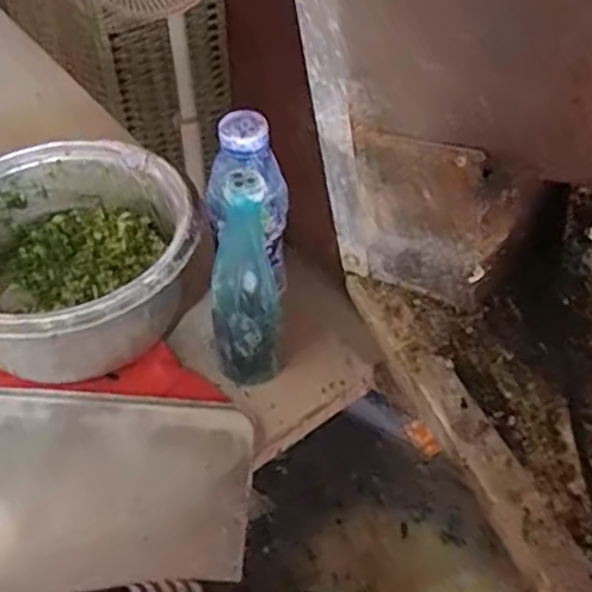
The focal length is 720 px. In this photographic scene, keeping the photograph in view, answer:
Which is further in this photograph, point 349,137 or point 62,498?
point 62,498

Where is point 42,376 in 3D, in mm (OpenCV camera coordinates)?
(-225, 72, 631)

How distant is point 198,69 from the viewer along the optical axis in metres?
1.55

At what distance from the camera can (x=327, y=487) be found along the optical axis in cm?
90.4

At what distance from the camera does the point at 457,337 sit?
58.9cm

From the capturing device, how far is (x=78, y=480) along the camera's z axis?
0.60 m

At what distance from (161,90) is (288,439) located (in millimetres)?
1030

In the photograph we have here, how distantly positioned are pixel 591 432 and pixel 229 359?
29.9cm

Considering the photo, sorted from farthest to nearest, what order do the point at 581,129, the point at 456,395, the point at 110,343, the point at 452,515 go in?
1. the point at 452,515
2. the point at 110,343
3. the point at 456,395
4. the point at 581,129

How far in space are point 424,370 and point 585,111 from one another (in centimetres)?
24.7

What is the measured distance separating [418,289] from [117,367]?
0.28 metres

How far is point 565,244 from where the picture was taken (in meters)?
0.55

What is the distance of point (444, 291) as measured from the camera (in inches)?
23.81

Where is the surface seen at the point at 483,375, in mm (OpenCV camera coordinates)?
(144, 61, 569)

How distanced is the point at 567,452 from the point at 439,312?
0.14m

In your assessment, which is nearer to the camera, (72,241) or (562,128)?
(562,128)

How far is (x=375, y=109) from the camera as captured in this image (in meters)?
0.47

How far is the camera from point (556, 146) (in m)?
0.43

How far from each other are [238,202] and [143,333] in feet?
0.58

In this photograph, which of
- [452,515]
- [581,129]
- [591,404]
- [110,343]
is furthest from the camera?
[452,515]

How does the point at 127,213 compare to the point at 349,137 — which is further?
the point at 127,213

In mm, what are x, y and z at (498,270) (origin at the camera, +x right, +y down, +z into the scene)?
(171, -22, 627)

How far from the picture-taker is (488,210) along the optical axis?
513 millimetres
